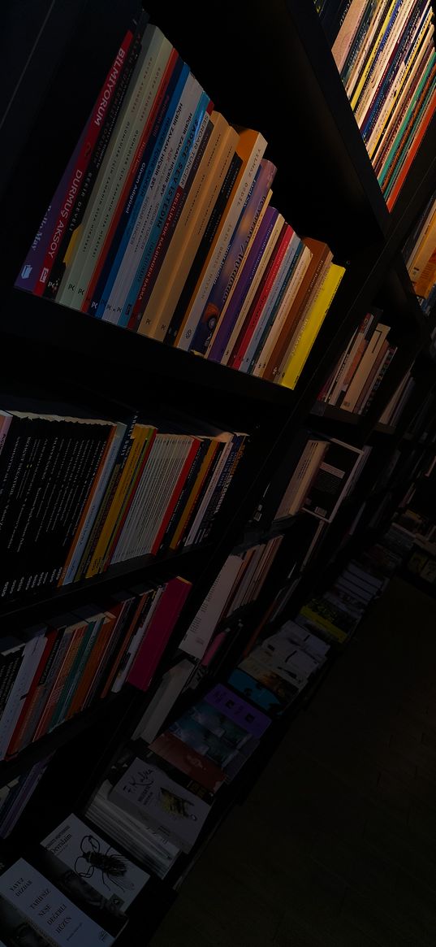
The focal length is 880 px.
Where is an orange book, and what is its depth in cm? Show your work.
Location: (298, 305)
Opposite edges: (268, 379), (322, 242)
Apparent size = √((322 − 268)² + (379 − 242)²) = 147 px
Actual size ≈ 18.5 cm
Distance from the camera = focal length × actual size / apparent size = 880 × 18.5 / 147 = 110.7 cm
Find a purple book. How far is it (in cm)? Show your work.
Location: (47, 224)
Opposite edges: (23, 288), (91, 113)
Apparent size = √((91 − 23)² + (288 − 113)²) = 188 px
Actual size ≈ 13.4 cm
Distance from the camera = focal length × actual size / apparent size = 880 × 13.4 / 188 = 62.7 cm
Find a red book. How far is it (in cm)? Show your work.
Location: (127, 185)
Opposite edges: (84, 310), (175, 49)
Apparent size = √((175 − 84)² + (310 − 49)²) = 276 px
Actual size ≈ 21.7 cm
Distance from the camera = focal length × actual size / apparent size = 880 × 21.7 / 276 = 69.2 cm
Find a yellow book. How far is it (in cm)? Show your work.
Location: (122, 493)
Opposite edges: (90, 577), (148, 425)
Apparent size = √((148 − 90)² + (577 − 425)²) = 163 px
Actual size ≈ 16.8 cm
Distance from the camera = focal length × actual size / apparent size = 880 × 16.8 / 163 = 90.7 cm
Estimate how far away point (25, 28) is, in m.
0.527
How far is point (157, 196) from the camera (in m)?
0.727
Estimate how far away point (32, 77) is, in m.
0.533
